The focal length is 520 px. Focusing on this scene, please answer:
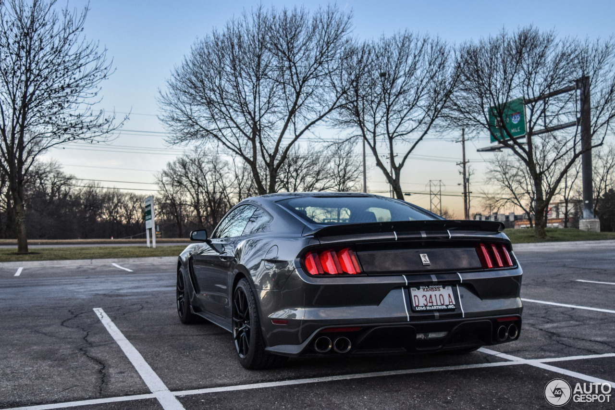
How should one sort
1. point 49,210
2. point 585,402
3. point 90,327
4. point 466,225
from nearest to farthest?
point 585,402
point 466,225
point 90,327
point 49,210

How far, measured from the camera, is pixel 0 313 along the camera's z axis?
6.92 meters

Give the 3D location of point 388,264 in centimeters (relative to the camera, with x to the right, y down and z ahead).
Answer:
(53, 38, 340)

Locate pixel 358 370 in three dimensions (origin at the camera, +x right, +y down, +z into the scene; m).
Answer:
(0.37, 1.22, 3.87)

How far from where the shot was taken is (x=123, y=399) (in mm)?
3260

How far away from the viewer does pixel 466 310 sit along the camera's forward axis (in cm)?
342

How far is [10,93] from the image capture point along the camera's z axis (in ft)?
64.1

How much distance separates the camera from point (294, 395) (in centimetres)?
327

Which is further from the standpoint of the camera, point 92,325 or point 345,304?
point 92,325

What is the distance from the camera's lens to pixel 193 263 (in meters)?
5.68

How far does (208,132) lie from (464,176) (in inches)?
1121

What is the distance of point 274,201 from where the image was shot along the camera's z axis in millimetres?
4523

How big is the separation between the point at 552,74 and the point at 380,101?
8.57 m

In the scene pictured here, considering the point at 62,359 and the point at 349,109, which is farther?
the point at 349,109

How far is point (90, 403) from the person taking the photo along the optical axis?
3170 millimetres

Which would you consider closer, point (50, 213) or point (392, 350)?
point (392, 350)

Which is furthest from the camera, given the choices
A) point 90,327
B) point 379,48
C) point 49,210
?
point 49,210

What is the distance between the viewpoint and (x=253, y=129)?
24.6 metres

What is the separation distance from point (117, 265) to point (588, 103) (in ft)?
79.3

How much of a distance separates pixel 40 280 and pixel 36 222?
61372mm

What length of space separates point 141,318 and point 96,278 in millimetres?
7010

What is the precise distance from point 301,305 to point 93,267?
49.2 ft

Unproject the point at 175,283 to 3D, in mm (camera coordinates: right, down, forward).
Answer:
(-2721, 1610, 10789)
